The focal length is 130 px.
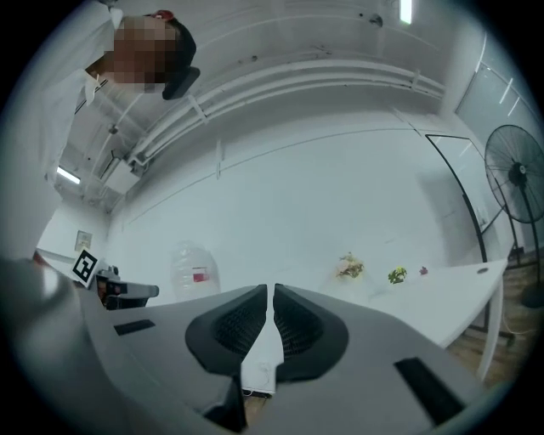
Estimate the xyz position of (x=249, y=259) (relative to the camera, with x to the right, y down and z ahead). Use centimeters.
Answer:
(-18.3, 29.5, 93.4)

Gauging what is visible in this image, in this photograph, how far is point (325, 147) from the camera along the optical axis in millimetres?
1120

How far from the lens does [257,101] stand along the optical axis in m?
1.837

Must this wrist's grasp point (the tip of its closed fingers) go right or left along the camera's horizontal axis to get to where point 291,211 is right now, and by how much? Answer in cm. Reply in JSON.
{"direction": "right", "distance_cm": 13.9}

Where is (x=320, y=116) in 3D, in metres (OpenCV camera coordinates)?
(0.584, -1.313, 1.326)

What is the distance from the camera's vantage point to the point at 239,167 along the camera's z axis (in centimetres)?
128.7

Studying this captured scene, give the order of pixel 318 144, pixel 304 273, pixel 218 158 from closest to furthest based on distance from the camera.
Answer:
pixel 304 273, pixel 318 144, pixel 218 158

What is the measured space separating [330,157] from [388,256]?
944mm

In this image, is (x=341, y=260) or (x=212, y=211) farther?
(x=212, y=211)

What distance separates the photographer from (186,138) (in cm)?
198.2

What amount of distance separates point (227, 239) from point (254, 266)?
1.087 feet

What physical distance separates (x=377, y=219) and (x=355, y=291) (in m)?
0.536

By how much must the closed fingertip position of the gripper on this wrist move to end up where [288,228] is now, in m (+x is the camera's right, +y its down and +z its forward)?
(0.115, 0.006, 0.839)

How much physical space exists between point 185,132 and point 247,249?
1.728 metres

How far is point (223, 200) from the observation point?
3.876ft

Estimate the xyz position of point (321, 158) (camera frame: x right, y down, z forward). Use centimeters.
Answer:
(44.1, -57.2, 108.6)

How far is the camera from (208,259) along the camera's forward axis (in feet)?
3.128

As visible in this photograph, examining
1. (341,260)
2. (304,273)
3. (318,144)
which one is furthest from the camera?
(318,144)

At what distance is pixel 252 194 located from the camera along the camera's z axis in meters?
1.125

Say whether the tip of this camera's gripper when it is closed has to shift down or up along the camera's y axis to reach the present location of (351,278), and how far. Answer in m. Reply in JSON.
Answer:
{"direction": "down", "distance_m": 0.326}

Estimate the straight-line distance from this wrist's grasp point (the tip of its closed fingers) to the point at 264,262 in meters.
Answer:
0.836

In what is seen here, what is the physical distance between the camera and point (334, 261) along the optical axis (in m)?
0.792

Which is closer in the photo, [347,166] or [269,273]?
[269,273]

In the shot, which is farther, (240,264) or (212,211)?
(212,211)

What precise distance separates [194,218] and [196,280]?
0.685 m

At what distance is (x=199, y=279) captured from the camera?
0.777m

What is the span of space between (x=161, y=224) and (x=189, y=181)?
0.656 metres
